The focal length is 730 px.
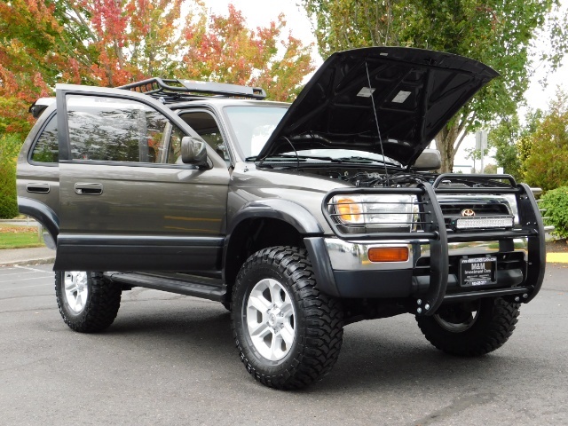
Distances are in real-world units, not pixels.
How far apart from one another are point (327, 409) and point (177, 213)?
184 cm

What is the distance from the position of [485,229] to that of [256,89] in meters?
3.51

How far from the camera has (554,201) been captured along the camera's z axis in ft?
48.6

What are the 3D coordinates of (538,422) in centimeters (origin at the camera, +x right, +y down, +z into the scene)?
(140, 115, 403)

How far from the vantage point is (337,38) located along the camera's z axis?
666 inches

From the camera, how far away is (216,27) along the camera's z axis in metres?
17.6

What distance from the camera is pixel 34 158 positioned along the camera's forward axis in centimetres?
585

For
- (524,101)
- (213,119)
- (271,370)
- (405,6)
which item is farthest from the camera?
(524,101)

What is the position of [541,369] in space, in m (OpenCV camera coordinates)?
(1.83, 1.11, 5.21)

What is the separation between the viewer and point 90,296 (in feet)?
21.8

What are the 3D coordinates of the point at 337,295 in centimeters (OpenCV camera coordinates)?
(32, 49, 431)

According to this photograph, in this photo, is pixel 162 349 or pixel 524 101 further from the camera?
pixel 524 101

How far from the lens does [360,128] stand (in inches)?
227

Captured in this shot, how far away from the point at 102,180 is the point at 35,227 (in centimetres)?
1839

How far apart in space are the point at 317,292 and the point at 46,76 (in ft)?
39.7

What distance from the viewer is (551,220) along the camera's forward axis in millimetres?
14883

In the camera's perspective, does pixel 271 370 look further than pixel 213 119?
No

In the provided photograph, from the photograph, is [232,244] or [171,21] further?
[171,21]

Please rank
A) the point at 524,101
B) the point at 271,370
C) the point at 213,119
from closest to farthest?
1. the point at 271,370
2. the point at 213,119
3. the point at 524,101

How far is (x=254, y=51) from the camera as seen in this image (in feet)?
57.1

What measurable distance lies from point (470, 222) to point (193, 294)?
2.12 m

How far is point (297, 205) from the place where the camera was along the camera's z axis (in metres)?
4.64

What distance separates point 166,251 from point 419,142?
2.32 meters
